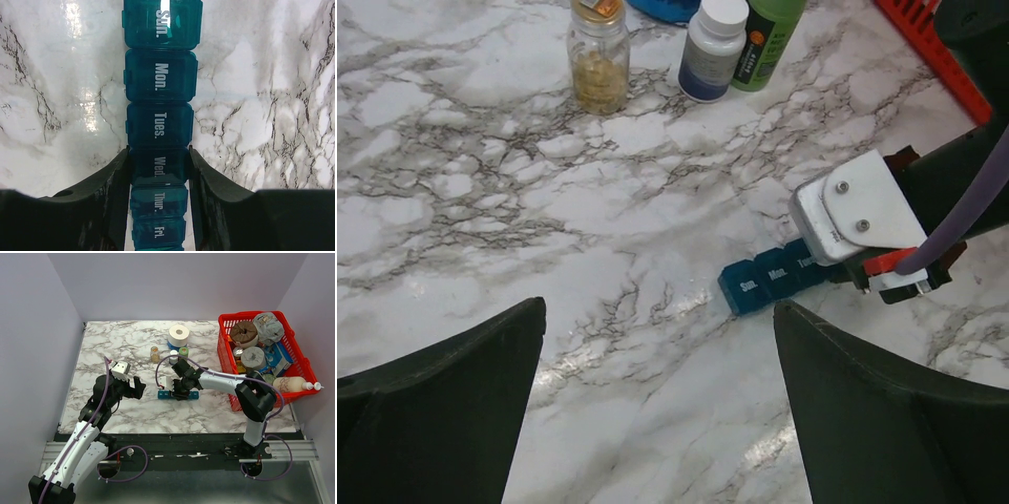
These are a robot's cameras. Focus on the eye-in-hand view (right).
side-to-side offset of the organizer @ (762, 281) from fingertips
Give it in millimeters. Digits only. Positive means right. +74
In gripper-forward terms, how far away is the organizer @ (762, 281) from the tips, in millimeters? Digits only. 109
